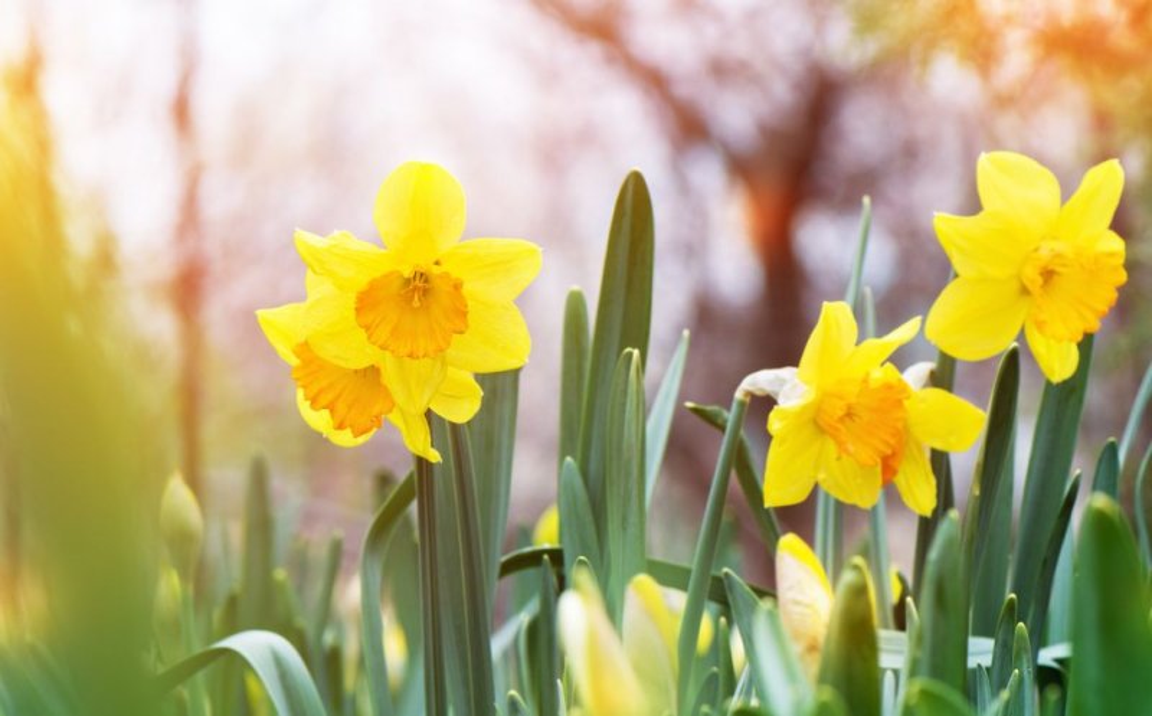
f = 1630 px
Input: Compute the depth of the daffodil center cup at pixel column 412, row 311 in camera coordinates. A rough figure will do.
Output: approximately 501 millimeters
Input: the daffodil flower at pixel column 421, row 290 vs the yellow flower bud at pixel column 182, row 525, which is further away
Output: the yellow flower bud
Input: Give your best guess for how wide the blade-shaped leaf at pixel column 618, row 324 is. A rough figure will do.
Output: approximately 19 millimeters
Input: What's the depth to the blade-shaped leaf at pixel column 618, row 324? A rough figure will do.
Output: approximately 605 millimeters
